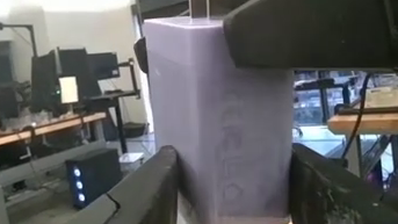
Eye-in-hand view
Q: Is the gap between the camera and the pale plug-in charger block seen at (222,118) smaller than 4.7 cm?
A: Nope.
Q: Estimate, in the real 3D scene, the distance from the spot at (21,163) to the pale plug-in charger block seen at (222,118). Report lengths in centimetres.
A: Around 384.8 cm.
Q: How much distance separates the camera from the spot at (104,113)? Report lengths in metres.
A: Around 3.905 m.
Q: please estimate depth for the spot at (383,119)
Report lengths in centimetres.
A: Around 164.4 cm.
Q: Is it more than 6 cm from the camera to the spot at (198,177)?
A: Yep.
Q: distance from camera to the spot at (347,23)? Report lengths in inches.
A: Around 3.0 in.
